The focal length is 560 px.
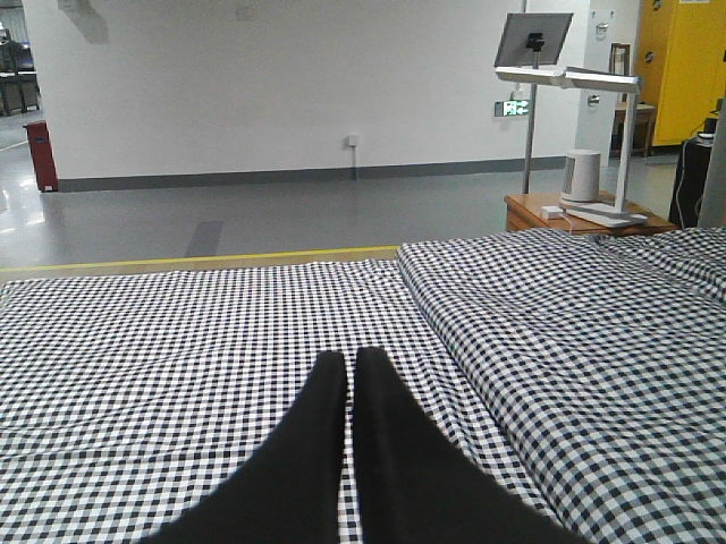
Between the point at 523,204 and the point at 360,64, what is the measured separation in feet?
9.128

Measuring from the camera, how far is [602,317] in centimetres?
100.7

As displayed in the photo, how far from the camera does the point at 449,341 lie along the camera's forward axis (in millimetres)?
1052

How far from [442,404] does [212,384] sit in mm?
396

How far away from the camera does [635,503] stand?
0.606 meters

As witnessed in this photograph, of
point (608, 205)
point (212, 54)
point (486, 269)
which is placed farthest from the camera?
point (212, 54)

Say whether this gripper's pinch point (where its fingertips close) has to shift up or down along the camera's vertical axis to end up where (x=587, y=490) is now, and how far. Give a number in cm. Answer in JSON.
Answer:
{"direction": "down", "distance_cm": 24.5}

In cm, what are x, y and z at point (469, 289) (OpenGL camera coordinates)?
(24.9, -8.6, -119.1)

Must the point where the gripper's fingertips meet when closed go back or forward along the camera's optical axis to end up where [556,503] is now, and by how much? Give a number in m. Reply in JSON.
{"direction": "forward", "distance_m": 0.556}

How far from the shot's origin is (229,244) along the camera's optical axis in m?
3.254

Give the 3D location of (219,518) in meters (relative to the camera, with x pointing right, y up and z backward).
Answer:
(-0.015, -0.030, -0.063)

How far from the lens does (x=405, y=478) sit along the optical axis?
0.234ft

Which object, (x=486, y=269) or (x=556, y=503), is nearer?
(x=556, y=503)

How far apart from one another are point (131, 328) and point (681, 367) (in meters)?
1.021

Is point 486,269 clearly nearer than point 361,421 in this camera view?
No

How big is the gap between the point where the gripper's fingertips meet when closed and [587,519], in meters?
0.630

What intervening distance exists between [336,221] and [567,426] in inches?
115.79

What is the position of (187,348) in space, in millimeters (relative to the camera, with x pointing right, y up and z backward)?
(-322, -195, -1104)

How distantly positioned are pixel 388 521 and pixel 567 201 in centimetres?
209.7

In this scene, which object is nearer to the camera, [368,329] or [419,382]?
[419,382]

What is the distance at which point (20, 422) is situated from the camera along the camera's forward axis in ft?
2.927

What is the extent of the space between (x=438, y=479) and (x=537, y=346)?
3.010ft

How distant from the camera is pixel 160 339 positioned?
3.754ft

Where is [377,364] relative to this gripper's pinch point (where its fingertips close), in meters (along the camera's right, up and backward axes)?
(0.005, 0.007, 0.008)

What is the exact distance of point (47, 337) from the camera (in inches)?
45.94

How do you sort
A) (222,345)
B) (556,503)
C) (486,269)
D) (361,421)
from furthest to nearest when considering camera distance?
(486,269)
(222,345)
(556,503)
(361,421)

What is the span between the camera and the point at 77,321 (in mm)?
1236
